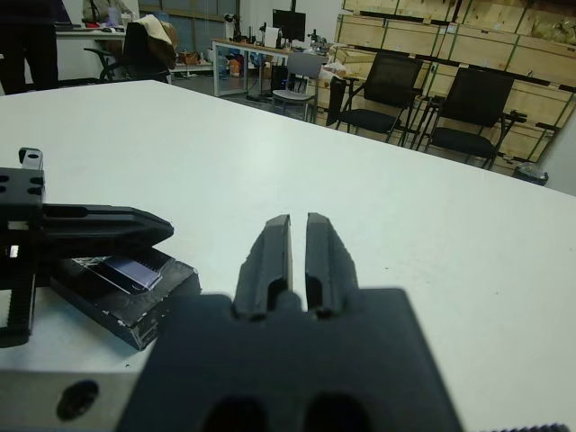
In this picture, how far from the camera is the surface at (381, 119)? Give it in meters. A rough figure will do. 2.36 m
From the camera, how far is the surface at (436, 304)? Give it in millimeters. 223 mm
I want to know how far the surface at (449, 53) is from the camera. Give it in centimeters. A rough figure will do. 245 cm
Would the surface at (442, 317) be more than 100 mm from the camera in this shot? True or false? true
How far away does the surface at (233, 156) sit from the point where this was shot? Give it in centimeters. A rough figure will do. 42 cm
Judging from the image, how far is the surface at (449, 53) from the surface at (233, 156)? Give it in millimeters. 2965 mm
